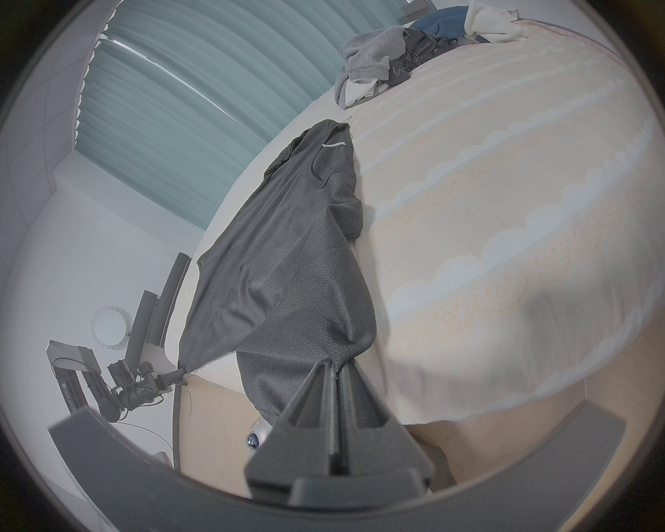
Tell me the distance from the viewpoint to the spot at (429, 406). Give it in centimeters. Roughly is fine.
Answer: ~7 centimeters
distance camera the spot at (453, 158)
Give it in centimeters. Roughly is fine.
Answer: ~11 centimeters
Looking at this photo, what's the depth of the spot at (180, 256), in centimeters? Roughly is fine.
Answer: ~190 centimeters
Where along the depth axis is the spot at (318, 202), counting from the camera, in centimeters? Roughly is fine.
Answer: ~19 centimeters
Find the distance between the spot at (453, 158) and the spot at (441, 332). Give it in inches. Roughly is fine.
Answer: ~5 inches
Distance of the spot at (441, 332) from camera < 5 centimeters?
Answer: no
